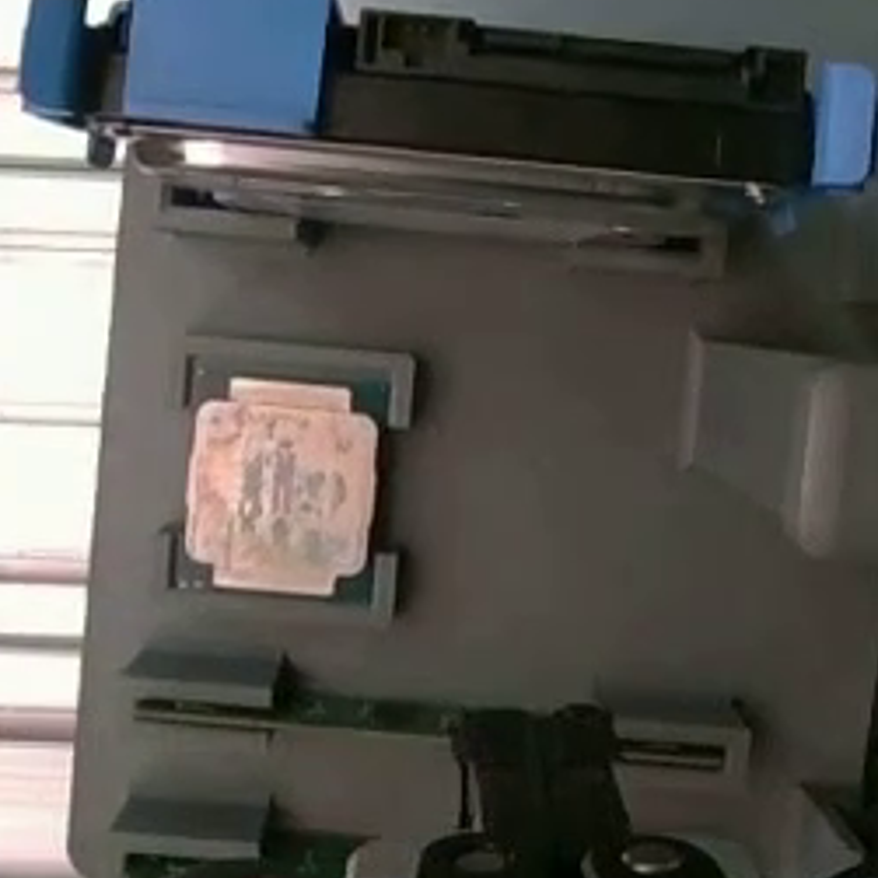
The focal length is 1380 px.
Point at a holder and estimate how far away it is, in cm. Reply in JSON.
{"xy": [536, 386], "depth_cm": 33.6}
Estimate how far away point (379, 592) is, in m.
0.33
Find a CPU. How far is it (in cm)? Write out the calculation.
Location: (285, 491)
Edges: (271, 593), (292, 381)
Size in the image = √((292 - 271)² + (593 - 381)²) = 213 px
True size ≈ 5.0 cm
Distance from the camera = focal length × true size / size in the image = 1380 × 5.0 / 213 = 32.4 cm
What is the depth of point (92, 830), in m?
0.34
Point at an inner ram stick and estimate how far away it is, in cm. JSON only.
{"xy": [397, 718], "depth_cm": 32.3}
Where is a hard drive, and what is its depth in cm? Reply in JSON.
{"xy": [498, 106], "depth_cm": 18.9}
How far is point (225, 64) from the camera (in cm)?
18.4
